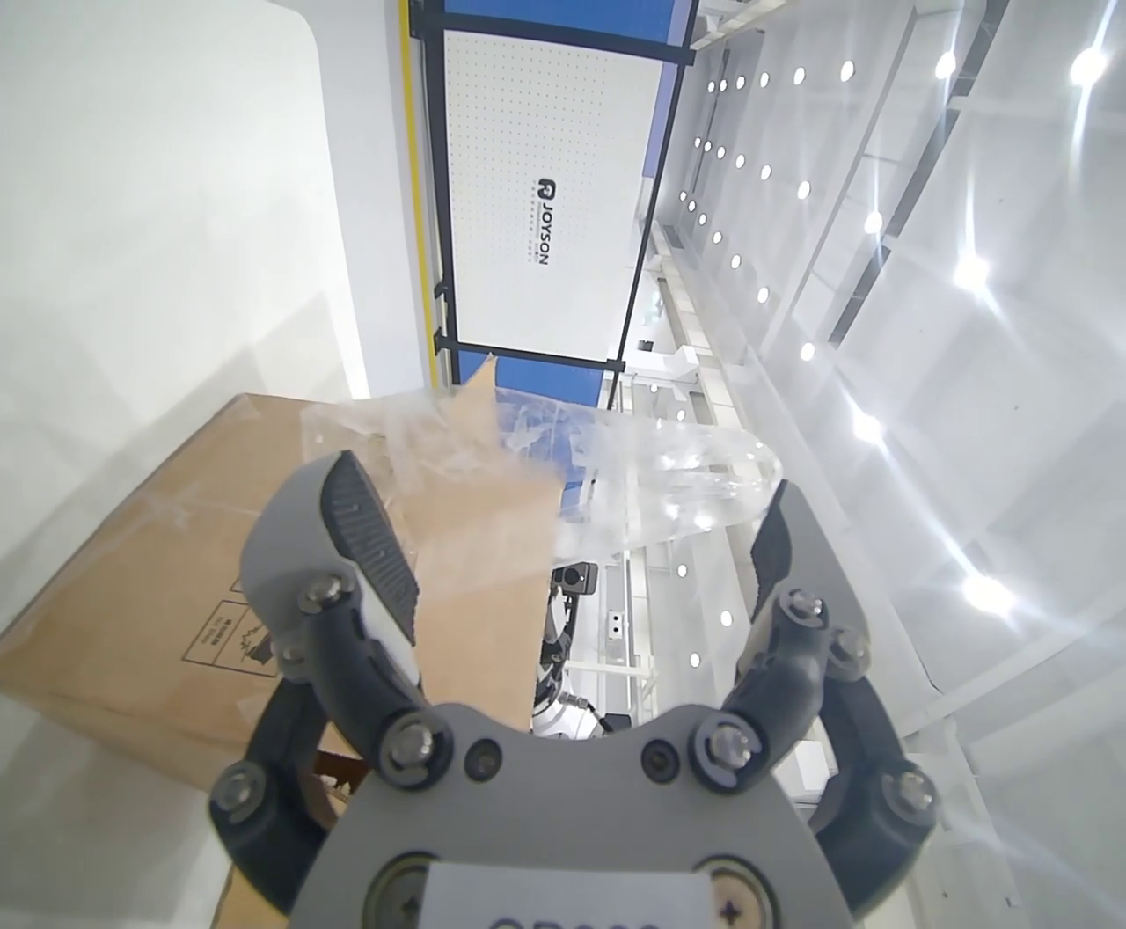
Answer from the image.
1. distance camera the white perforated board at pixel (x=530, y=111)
184.7 centimetres.
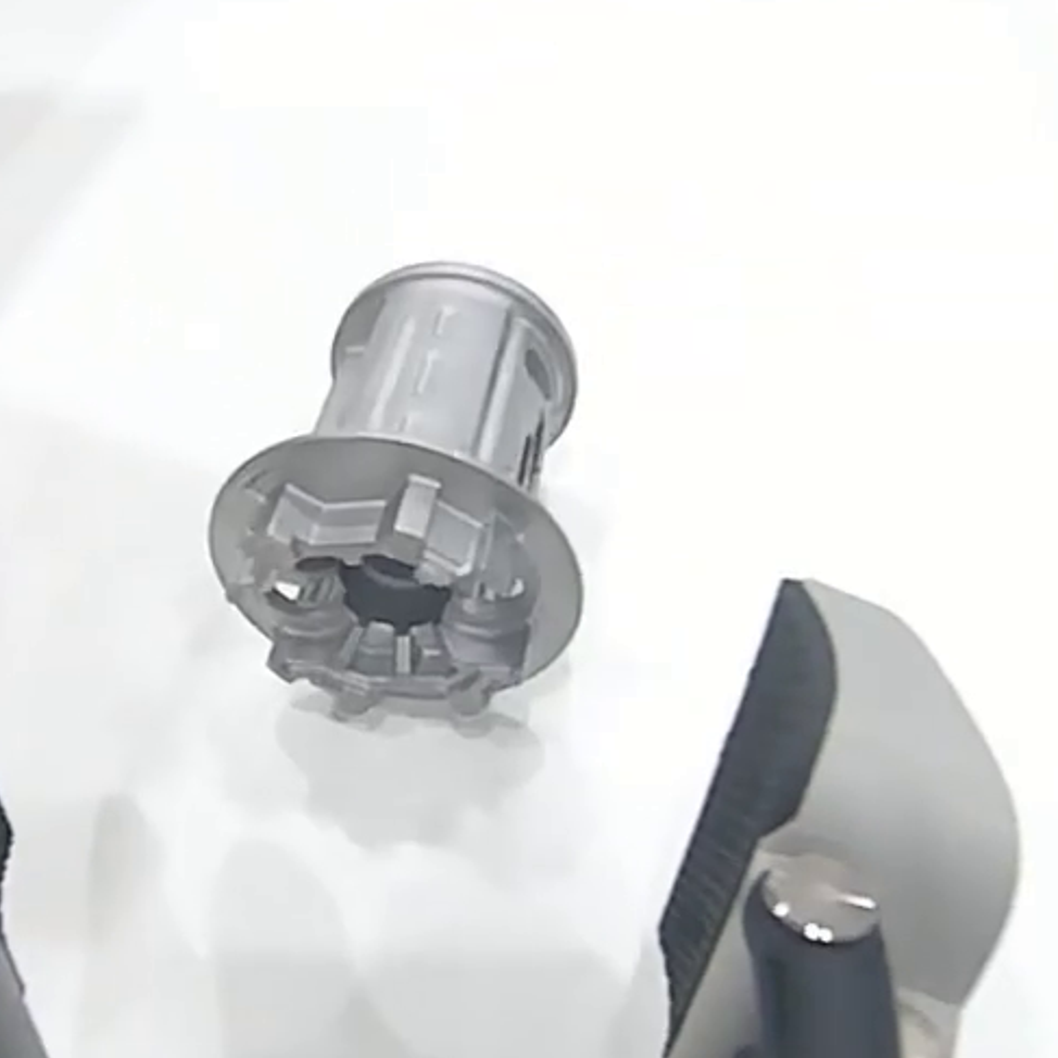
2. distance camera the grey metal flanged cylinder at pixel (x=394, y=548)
14.9 centimetres.
